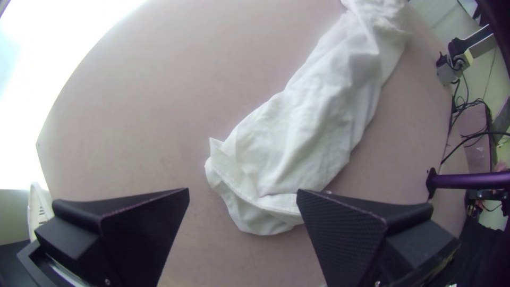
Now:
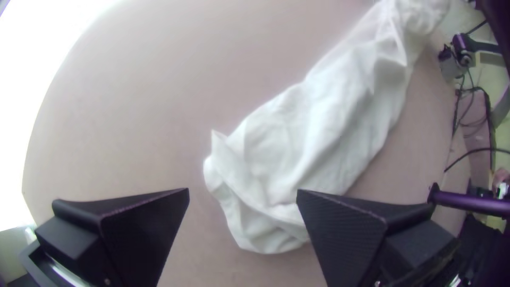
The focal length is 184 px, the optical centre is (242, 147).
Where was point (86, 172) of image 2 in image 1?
[123, 115]
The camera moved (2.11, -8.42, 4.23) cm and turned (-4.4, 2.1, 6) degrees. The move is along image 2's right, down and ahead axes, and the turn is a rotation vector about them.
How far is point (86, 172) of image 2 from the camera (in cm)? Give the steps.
In image 1: (123, 115)
Lens distortion: too large to triangulate
Depth by eye: about 19.1 cm
